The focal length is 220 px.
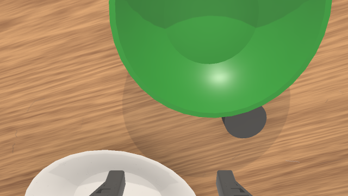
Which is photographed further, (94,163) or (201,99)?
(94,163)

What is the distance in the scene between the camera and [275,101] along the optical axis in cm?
16.0

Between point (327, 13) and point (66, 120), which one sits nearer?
point (327, 13)

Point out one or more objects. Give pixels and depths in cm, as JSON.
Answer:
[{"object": "cap", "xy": [246, 123], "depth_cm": 15.3}, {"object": "bowl", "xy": [216, 49], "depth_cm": 14.2}]

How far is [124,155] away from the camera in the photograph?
0.500 feet

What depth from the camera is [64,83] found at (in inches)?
6.09

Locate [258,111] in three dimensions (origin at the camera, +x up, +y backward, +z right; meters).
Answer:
(-0.009, -0.150, 0.057)

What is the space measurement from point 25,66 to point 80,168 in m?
0.081

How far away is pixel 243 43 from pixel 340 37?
0.064 metres

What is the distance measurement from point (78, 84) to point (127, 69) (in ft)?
0.180

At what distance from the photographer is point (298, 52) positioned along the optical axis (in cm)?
12.2

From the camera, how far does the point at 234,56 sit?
0.144 meters

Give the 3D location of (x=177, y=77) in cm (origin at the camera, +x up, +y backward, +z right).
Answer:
(1.3, -13.9, 0.2)

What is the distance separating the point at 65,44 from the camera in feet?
0.476

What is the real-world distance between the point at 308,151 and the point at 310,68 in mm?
69

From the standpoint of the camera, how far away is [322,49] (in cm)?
14.7

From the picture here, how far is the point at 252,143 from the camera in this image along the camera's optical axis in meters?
0.173

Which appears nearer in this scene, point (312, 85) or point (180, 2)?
point (180, 2)
